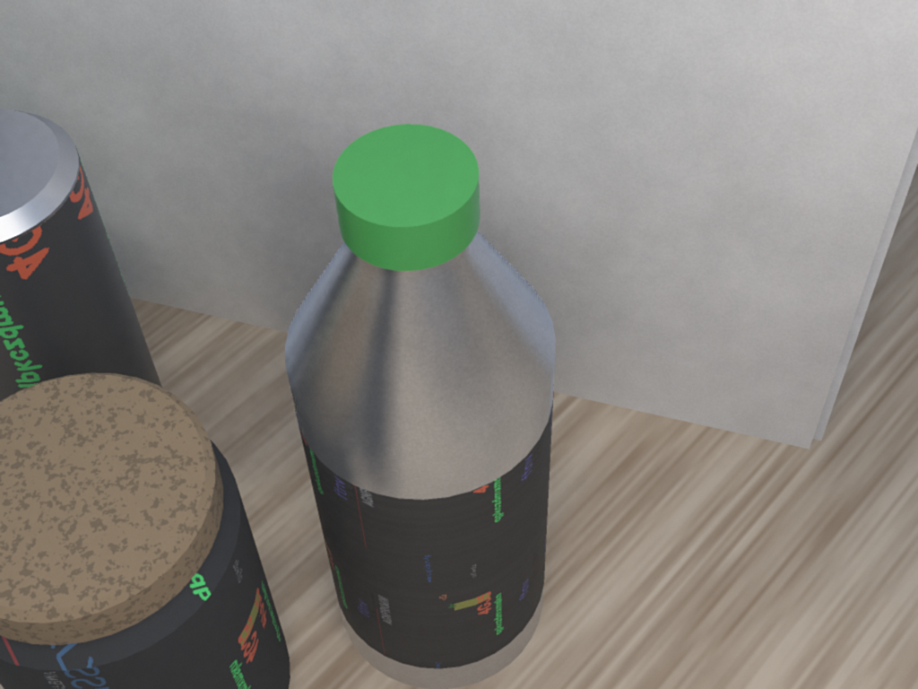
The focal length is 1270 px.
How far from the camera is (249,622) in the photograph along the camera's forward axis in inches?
12.85

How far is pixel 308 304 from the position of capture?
0.964ft

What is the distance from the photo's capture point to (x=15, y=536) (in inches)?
11.23

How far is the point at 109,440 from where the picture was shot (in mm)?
301

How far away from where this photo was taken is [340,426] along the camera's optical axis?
286mm

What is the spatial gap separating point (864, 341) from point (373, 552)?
0.22 m

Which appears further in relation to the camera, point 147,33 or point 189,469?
point 147,33

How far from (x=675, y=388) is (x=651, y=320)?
1.36 inches

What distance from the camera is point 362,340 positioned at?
27.5cm

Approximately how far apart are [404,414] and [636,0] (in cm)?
12.0

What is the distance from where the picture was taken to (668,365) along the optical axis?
0.42 metres

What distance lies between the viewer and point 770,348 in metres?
0.40

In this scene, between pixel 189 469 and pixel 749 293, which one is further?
pixel 749 293

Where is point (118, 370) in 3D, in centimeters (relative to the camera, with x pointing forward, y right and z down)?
(38.5, -10.3, 0.8)

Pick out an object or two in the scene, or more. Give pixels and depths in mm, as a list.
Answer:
- bottle (426, 415): 279 mm

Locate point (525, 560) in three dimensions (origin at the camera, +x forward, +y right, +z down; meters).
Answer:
(0.345, 0.018, 0.059)

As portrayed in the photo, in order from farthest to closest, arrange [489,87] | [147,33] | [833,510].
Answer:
[833,510] → [147,33] → [489,87]

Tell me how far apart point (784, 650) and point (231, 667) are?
0.557ft
